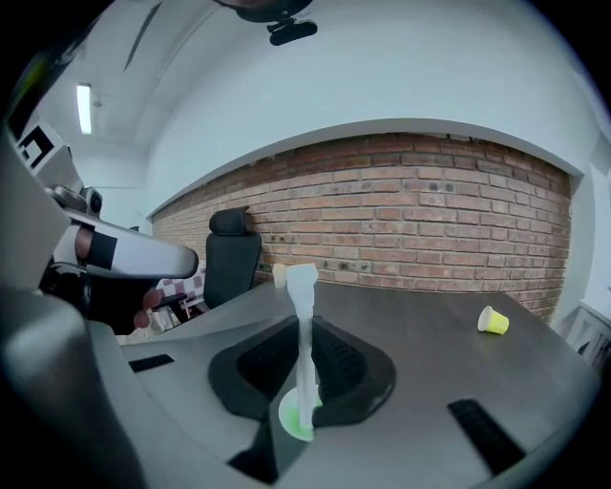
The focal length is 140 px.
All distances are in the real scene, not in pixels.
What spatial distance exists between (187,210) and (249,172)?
3.159ft

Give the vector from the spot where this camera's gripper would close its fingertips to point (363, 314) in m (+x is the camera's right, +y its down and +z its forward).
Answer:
(0.185, 0.162, 0.295)

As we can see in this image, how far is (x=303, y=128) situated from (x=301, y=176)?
8.62 inches

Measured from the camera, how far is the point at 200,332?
12.19 inches

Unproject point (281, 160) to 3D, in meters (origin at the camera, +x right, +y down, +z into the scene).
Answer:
(-0.128, -0.443, 0.695)

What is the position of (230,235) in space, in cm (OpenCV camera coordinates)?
(-42.7, -5.4, 77.0)

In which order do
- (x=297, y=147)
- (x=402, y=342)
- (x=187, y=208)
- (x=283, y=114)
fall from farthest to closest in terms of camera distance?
(x=187, y=208) → (x=297, y=147) → (x=283, y=114) → (x=402, y=342)

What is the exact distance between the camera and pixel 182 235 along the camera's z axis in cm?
132.4

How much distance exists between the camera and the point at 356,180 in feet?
1.833

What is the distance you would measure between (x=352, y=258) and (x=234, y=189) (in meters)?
0.839

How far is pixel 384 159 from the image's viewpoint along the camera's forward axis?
1.630 feet

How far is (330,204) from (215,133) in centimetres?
92.0

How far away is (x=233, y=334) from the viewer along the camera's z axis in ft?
1.059

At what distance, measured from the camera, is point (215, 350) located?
26.1 centimetres

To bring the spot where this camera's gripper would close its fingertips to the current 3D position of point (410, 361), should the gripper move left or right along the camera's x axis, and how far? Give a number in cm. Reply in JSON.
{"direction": "right", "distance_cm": 22.9}

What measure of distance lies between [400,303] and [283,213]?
650mm

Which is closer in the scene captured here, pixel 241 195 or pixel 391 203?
pixel 391 203

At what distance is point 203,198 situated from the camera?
1.048 metres

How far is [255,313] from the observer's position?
1.394ft

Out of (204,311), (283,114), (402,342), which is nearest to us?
(402,342)

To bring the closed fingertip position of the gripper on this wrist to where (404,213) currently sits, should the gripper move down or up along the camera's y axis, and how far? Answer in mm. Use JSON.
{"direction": "up", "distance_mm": 176}

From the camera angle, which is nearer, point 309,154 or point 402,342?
point 402,342

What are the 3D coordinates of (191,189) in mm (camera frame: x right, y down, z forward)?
(-1023, -496, 1054)

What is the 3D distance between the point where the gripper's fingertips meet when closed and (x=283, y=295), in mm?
476

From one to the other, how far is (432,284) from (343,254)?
40.6cm

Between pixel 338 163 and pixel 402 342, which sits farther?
pixel 338 163

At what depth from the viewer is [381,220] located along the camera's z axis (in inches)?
21.18
